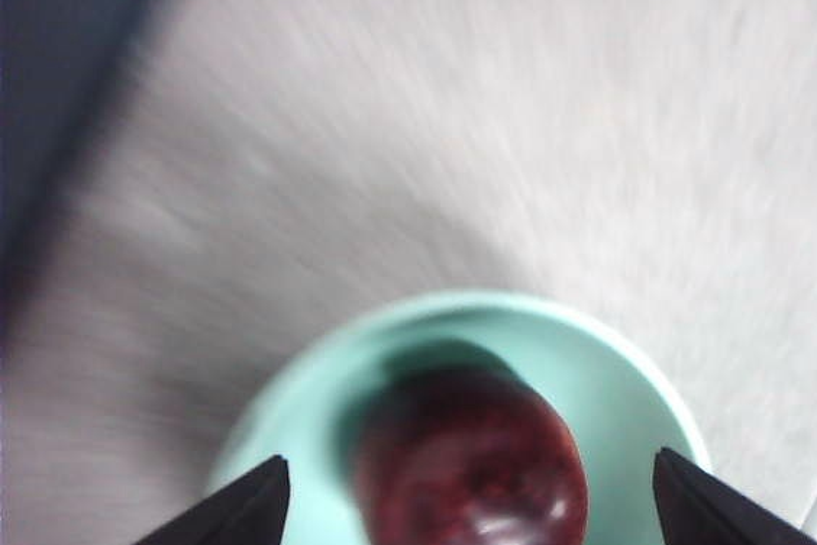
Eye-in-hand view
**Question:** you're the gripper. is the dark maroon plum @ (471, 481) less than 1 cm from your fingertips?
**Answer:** no

